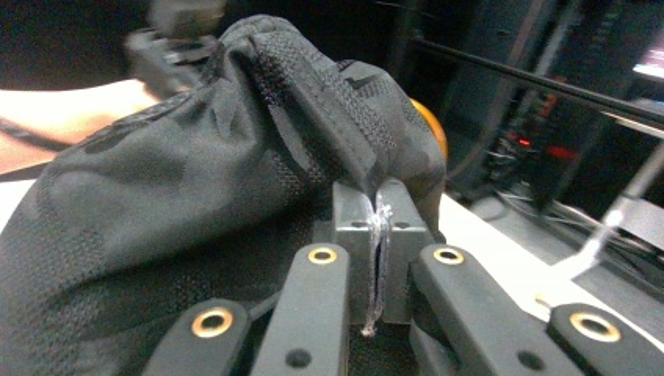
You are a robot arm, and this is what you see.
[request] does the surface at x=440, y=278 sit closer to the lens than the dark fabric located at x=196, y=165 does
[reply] Yes.
